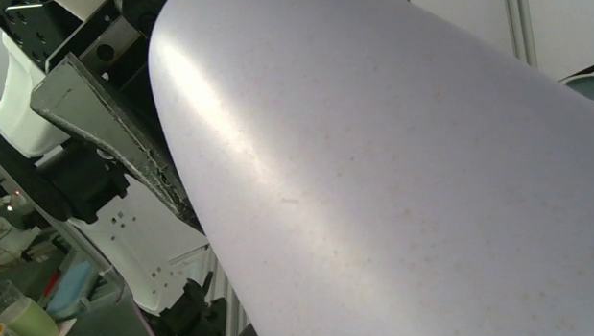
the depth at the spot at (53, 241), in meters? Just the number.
1.381
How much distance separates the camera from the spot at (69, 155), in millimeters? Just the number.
456
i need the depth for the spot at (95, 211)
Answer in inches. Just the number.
18.4
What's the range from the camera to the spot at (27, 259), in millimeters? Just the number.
1393
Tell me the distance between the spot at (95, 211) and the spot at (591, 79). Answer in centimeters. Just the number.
50.7
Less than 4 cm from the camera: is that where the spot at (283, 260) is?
No
